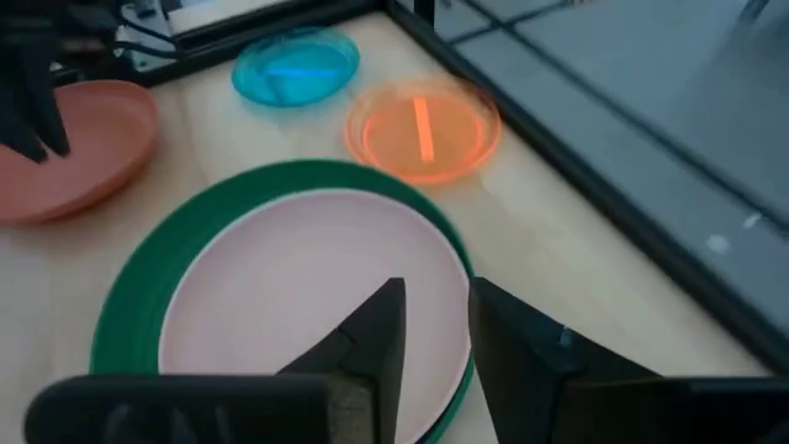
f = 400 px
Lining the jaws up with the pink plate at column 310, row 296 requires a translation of 2.9 inches to the left and 3.7 inches down.
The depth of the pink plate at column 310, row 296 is 11.3 inches.
